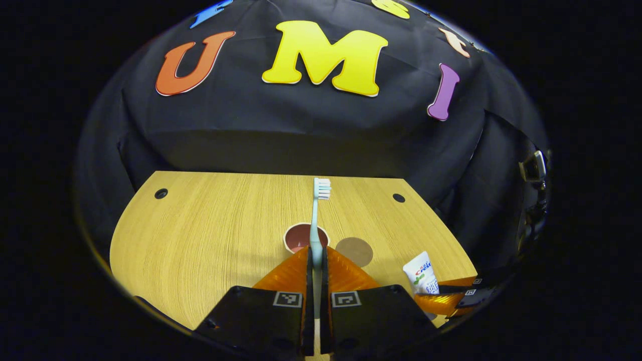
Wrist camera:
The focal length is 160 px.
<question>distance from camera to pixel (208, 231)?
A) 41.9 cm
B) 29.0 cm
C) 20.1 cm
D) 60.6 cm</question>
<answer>B) 29.0 cm</answer>
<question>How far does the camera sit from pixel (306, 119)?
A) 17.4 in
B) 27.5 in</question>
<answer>A) 17.4 in</answer>
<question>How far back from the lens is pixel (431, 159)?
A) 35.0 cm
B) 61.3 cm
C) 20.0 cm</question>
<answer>B) 61.3 cm</answer>
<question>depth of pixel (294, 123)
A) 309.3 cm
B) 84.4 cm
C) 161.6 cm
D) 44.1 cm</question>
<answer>D) 44.1 cm</answer>
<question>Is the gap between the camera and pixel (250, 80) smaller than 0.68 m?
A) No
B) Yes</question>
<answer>B) Yes</answer>
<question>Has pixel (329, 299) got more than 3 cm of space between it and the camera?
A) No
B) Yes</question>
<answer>B) Yes</answer>
